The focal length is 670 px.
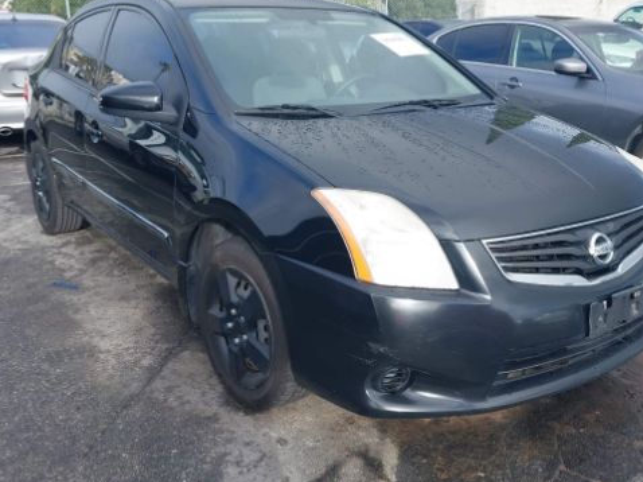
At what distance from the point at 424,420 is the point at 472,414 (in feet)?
1.75

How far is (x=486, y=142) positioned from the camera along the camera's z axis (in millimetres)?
2641

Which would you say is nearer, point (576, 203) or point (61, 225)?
point (576, 203)

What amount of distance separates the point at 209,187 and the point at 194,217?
7.8 inches

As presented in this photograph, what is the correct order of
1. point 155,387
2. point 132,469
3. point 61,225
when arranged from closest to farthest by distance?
point 132,469, point 155,387, point 61,225

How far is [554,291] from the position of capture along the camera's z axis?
208cm

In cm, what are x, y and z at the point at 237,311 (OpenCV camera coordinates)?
(-32, 27, 256)

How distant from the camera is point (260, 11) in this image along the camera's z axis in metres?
3.33

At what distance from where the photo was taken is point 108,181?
11.6 feet

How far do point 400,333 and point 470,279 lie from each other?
0.27 meters

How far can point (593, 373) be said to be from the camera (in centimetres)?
228

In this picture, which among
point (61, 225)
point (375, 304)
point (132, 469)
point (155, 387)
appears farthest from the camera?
point (61, 225)

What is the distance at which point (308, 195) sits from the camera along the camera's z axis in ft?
7.13

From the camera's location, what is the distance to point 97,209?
12.6 ft

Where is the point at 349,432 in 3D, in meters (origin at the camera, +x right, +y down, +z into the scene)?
(0.11, 0.74, 2.55)

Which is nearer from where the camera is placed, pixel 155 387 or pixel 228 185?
pixel 228 185

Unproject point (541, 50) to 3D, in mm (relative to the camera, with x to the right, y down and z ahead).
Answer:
(2042, -1767, 6142)

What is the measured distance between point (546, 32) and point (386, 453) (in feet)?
16.1

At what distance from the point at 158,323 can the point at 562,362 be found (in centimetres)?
208

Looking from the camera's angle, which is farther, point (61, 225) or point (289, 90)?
point (61, 225)

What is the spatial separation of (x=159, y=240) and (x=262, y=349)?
3.02ft

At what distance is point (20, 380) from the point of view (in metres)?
2.94

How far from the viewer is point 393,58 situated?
344cm
